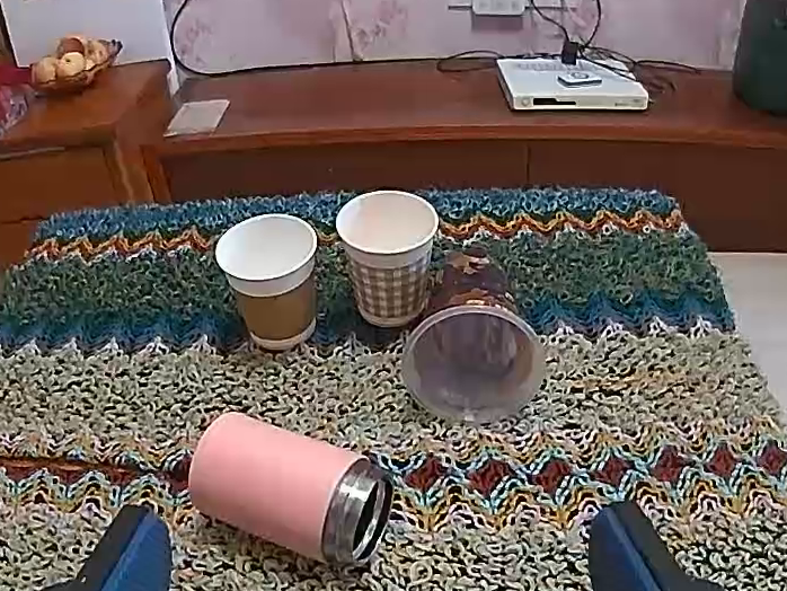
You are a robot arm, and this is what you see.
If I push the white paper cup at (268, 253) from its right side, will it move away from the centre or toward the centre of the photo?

away from the centre

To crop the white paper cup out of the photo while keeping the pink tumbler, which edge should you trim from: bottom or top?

top

